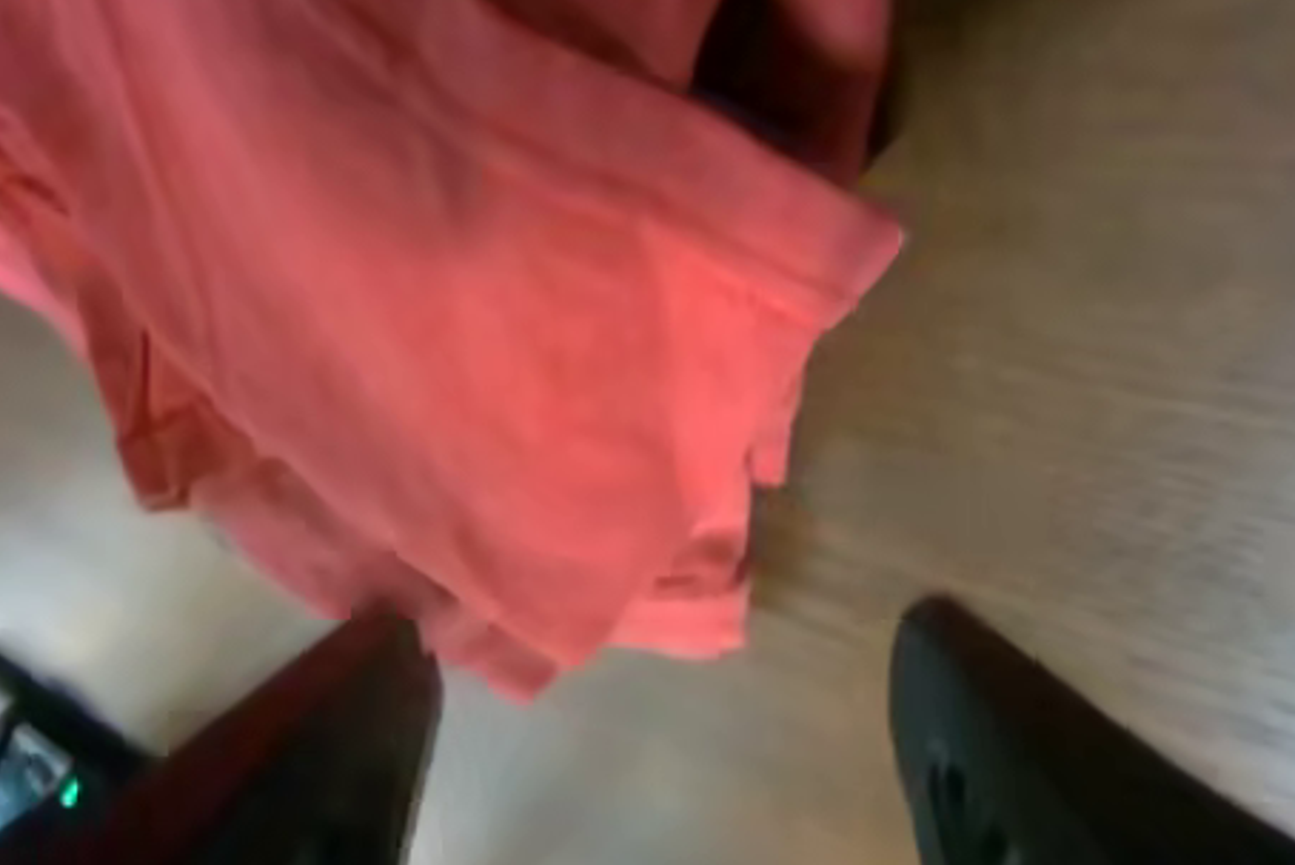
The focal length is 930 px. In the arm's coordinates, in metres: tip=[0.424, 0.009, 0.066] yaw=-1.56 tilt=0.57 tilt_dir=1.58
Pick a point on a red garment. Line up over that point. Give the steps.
Red garment: pixel (546, 301)
Spot straight below the gripper: (917, 444)
Error right in the picture ≈ -0.041 m
Error up in the picture ≈ 0.030 m
Picture right, in the arm's axes = (cos(yaw), sin(yaw)) = (cos(-1.56), sin(-1.56)) = (0.011, -1.000)
Picture up, in the arm's axes = (-sin(yaw), cos(yaw)) = (1.000, 0.011)
Move = error right × picture right + error up × picture up = -0.041 × (0.011, -1.000) + 0.030 × (1.000, 0.011) = (0.030, 0.041) m
Goal = tip + move = (0.424, 0.009) + (0.030, 0.041) = (0.454, 0.050) m
Distance to move = √(0.030² + 0.041²) = 0.051 m
Lined up before the move (within 0.02 m)? 0.051 ≥ 0.02, so no
